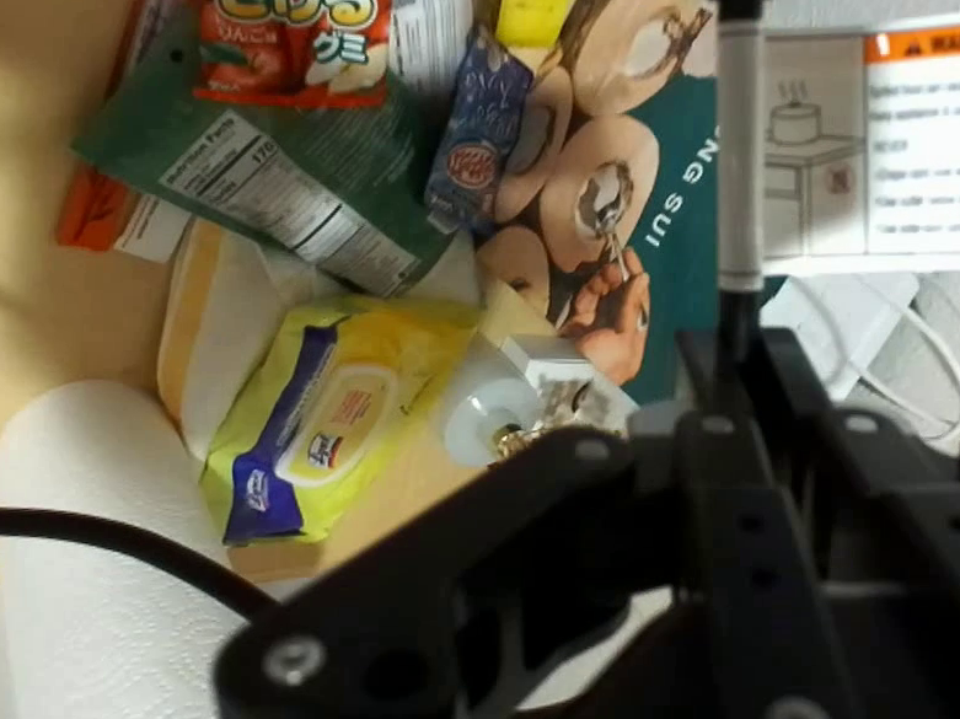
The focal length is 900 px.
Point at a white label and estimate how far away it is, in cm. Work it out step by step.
Location: (234, 171)
Opposite edges: (194, 143), (391, 292)
Size in pixels = sqrt((391 - 194)^2 + (292 - 143)^2) = 247 px
Actual size: about 15.0 cm
Distance = focal length * actual size / size in pixels = 900 * 15.0 / 247 = 54.7 cm
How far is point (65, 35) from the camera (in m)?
0.46
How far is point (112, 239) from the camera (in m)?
0.52
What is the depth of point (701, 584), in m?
0.09
